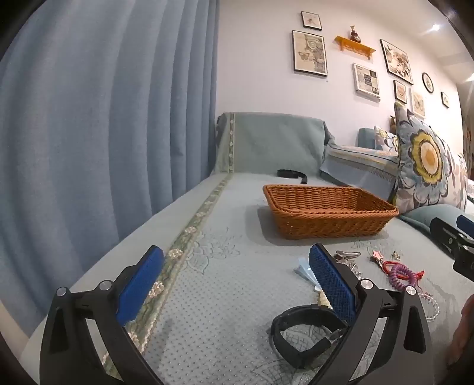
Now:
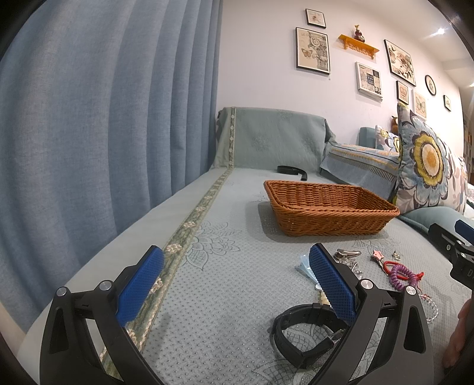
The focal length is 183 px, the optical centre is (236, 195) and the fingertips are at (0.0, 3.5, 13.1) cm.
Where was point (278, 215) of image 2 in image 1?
[277, 218]
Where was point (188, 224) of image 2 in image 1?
[189, 230]
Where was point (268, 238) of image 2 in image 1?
[267, 241]
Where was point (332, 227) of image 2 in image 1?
[331, 229]
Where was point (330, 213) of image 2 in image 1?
[329, 215]
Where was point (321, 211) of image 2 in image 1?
[320, 214]
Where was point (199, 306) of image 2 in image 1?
[200, 309]
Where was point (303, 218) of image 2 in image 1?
[301, 221]
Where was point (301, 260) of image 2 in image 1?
[300, 263]
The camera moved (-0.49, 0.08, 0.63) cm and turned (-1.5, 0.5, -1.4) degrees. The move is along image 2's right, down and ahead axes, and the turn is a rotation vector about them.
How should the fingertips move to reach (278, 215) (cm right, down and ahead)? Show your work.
Same point in image 1: (277, 218)
Lens distortion: small
Without the rotation = (277, 218) rotated by (1.5, -0.5, 1.4) degrees = (275, 214)
Shift in x = 275 - 278 = -3 px, too small to triangulate
Depth by eye ≈ 30.2 cm
Right of the camera = (x - centre x) * depth / focal length = (278 - 236) * 30.2 / 183 = 6.9 cm
Down from the camera = (y - centre y) * depth / focal length = (215 - 195) * 30.2 / 183 = 3.3 cm
From the fingertips = (right, down, depth) - fingertips = (6.9, 3.3, 30.2) - (0.0, 3.5, 13.1) = (6.9, -0.2, 17.1) cm
Is that point where the fingertips would close? no
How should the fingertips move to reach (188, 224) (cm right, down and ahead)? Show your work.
Same point in image 1: (189, 230)
Lens distortion: small
Without the rotation = (189, 230) rotated by (1.5, -0.5, 1.4) degrees = (187, 224)
Shift in x = 187 - 188 = -1 px, too small to triangulate
Depth by eye ≈ 35.2 cm
Right of the camera ≈ -9.7 cm
Down from the camera ≈ 5.7 cm
From the fingertips = (right, down, depth) - fingertips = (-9.7, 5.7, 35.2) - (0.0, 3.5, 13.1) = (-9.7, 2.2, 22.1) cm
Is that point where the fingertips would close? no
